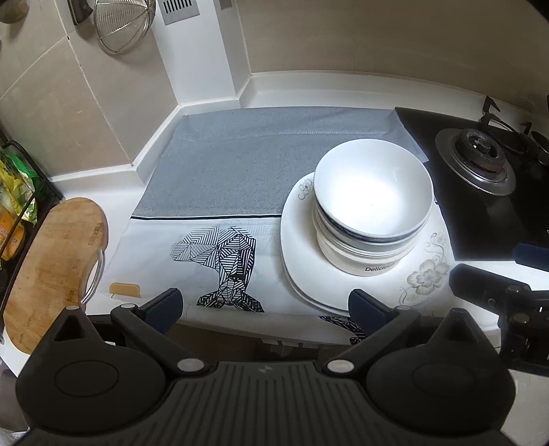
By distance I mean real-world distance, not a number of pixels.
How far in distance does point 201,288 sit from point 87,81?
1.168 feet

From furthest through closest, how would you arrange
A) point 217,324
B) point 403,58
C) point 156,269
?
point 403,58 → point 156,269 → point 217,324

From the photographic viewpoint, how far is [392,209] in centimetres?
23.1

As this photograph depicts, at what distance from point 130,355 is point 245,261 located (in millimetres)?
256

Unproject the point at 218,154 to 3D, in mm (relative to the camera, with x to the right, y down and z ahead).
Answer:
(-96, -139, 456)

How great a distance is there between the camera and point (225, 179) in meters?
0.413

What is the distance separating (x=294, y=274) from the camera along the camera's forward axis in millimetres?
266

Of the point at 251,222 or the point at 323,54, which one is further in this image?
the point at 323,54

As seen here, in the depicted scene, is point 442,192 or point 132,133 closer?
point 442,192

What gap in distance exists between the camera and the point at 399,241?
0.204m

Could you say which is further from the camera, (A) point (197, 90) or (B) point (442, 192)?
(A) point (197, 90)

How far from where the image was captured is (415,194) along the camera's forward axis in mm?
218

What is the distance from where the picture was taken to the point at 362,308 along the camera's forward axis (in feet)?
0.406

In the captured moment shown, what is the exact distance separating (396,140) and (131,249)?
0.497 metres

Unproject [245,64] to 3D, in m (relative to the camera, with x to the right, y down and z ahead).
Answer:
(-0.060, -0.413, 0.542)

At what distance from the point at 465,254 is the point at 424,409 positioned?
0.326 meters

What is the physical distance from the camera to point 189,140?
0.484 meters

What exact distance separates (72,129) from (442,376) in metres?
0.544

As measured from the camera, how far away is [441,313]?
231mm

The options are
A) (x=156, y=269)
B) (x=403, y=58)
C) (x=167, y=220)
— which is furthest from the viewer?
(x=403, y=58)

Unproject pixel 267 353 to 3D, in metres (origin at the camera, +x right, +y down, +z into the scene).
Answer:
(-0.002, 0.139, 0.256)

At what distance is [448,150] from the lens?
393 millimetres

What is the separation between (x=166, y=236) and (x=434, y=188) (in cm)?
42.5
